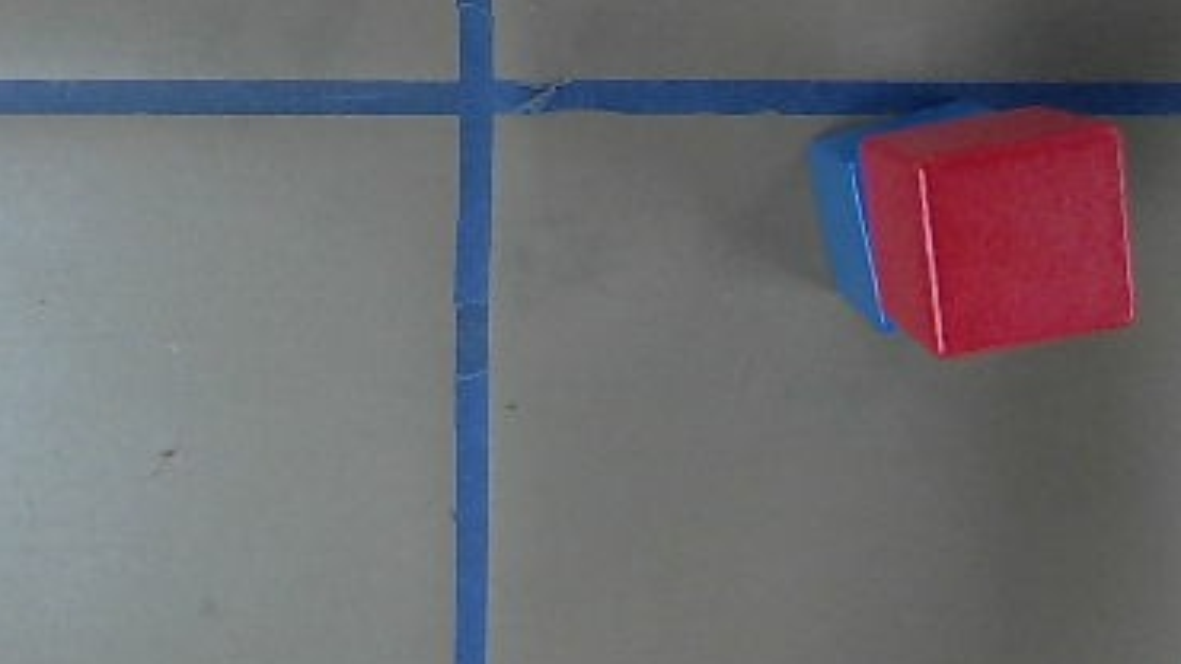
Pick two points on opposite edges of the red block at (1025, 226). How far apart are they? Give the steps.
Real size ≈ 6.3 cm
Endpoints: (876, 249), (1125, 211)
Size in the image = √((1125 - 876)² + (249 - 211)²) = 252 px
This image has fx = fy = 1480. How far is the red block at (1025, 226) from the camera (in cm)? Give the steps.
Distance from the camera = focal length · real size / size in the image = 1480 · 6.3 / 252 = 37.0 cm
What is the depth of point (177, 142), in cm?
44.4
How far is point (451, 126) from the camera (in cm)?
44.5
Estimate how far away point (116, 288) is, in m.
0.455
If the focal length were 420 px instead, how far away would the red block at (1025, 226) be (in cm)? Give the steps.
Distance from the camera = focal length · real size / size in the image = 420 · 6.3 / 252 = 10.5 cm
